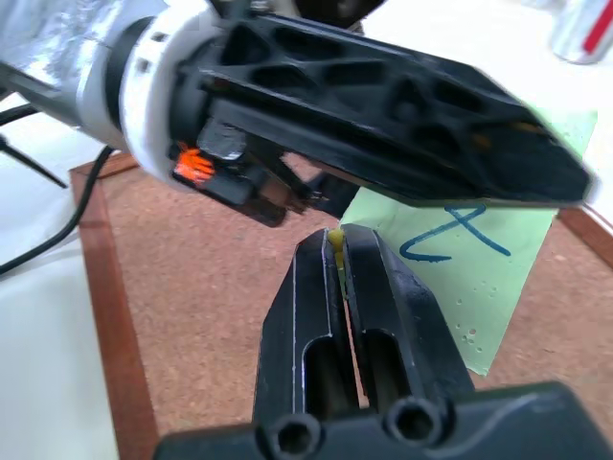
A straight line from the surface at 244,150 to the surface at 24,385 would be 7 inches long.
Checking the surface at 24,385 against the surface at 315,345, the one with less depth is the surface at 315,345.
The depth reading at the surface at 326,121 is 3 inches.
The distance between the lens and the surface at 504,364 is 8 inches.
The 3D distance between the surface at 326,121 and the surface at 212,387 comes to 6 inches.
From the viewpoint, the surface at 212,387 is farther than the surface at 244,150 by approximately 4 inches.
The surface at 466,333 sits 4 inches from the camera.
